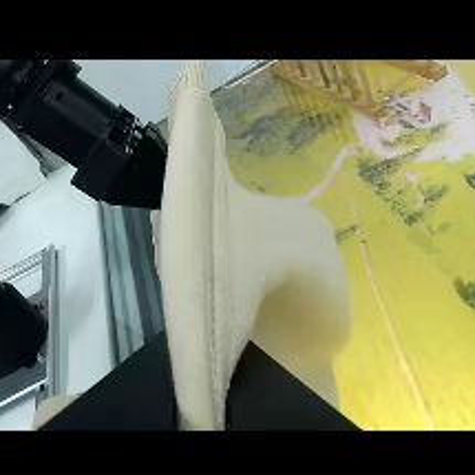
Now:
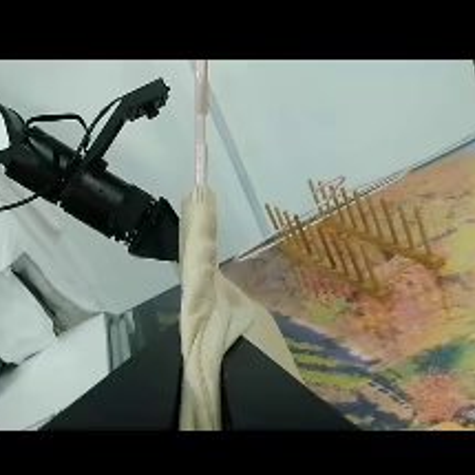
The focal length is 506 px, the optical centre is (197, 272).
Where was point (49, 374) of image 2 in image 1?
[40, 214]
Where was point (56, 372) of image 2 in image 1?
[47, 211]
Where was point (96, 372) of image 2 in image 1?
[85, 208]
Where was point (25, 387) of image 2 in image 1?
[18, 228]
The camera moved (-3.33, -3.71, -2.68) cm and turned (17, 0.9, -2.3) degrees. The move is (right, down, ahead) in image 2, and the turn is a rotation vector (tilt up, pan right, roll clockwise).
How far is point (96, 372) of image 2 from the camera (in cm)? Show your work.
In image 1: (85, 208)
Lens distortion: small
Without the rotation = (85, 208) rotated by (-17, -0.9, 2.3) degrees = (76, 355)
Shift in x = 76 − 96 = -20 px
Pixels from centre = 76 − 197 = -121 px
Depth = (focal length × move right − pixels from centre × move ahead) ÷ shift = (506 × (-3.33) − (-121) × (-2.68)) ÷ (-20) = (-1684.98 − 324.28) ÷ (-20) = -2009.26 ÷ (-20) = 100.5 cm
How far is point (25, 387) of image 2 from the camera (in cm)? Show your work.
In image 1: (18, 228)
Lens distortion: small
Without the rotation = (18, 228) rotated by (-17, -0.9, 2.3) degrees = (5, 372)
Shift in x = 5 − 25 = -20 px
Pixels from centre = 5 − 197 = -192 px
Depth = (focal length × move right − pixels from centre × move ahead) ÷ shift = (506 × (-3.33) − (-192) × (-2.68)) ÷ (-20) = (-1684.98 − 514.56) ÷ (-20) = -2199.54 ÷ (-20) = 110.0 cm
